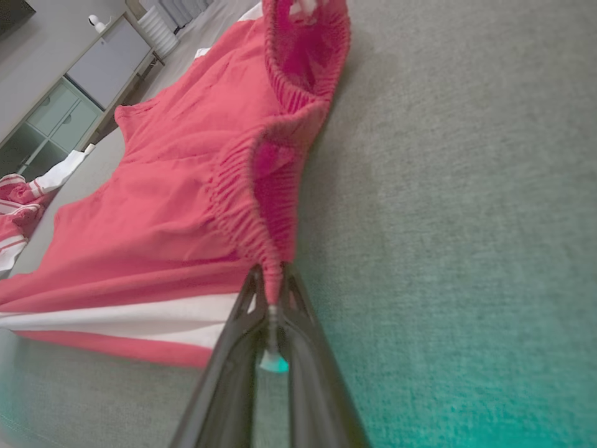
How far off is the spot at pixel column 400, row 73 from whoever took this picture?
The spot at pixel column 400, row 73 has a depth from the camera of 151 mm.

Okay, the spot at pixel column 167, row 33 versus the spot at pixel column 474, row 221: which one's closer to the camera?
Weighing the spot at pixel column 167, row 33 against the spot at pixel column 474, row 221 for camera distance, the nearer is the spot at pixel column 474, row 221.

What's the depth to the spot at pixel column 226, row 83?
The estimated depth of the spot at pixel column 226, row 83 from the camera is 220 mm.

